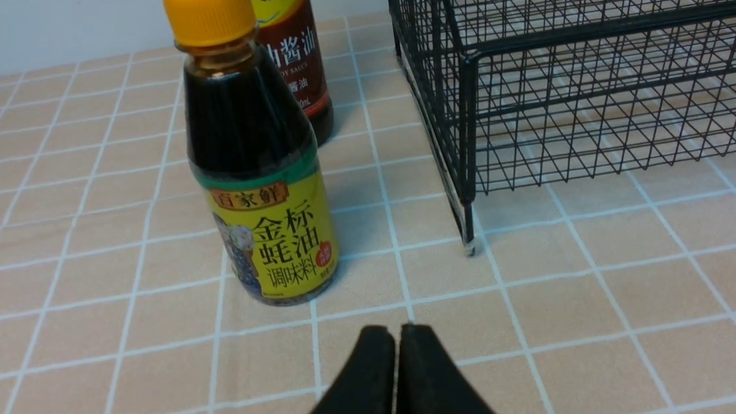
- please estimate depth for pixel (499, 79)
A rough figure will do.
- about 45 centimeters
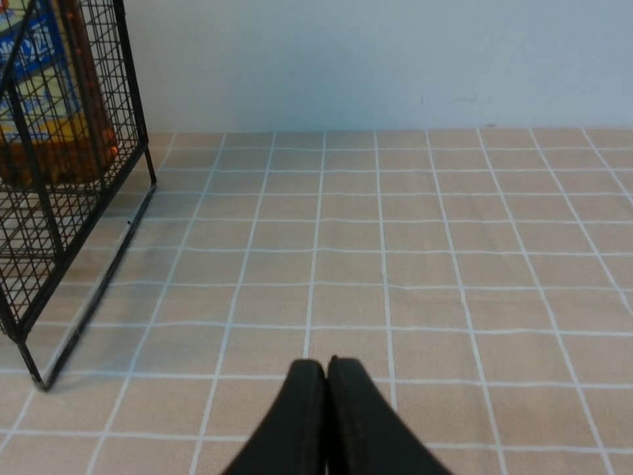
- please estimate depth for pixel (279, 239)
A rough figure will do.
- about 46 centimeters
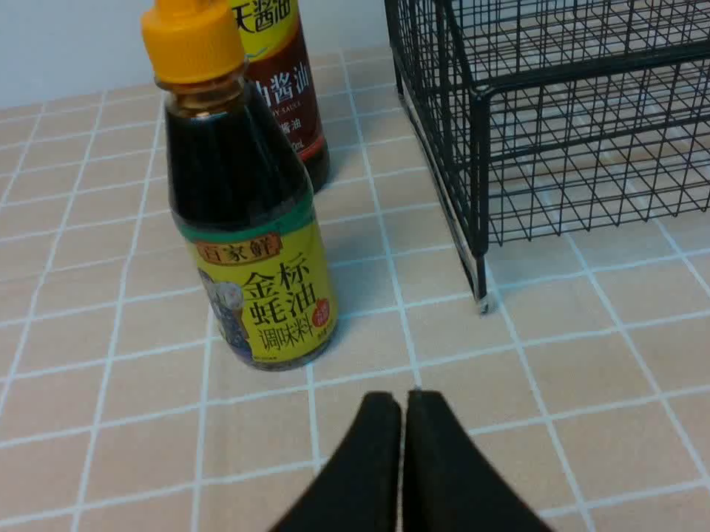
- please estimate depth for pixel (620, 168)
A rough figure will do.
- about 39 centimeters
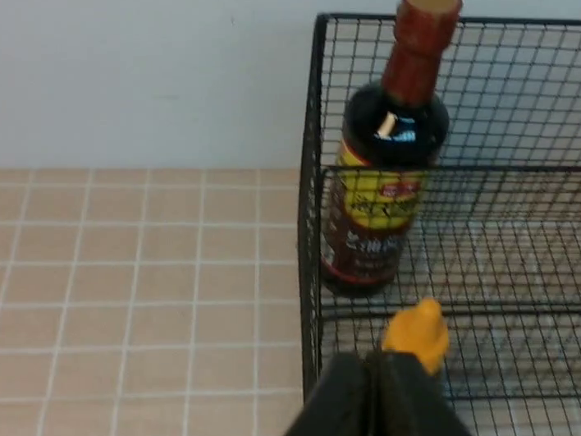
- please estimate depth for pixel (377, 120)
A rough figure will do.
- about 42 centimeters
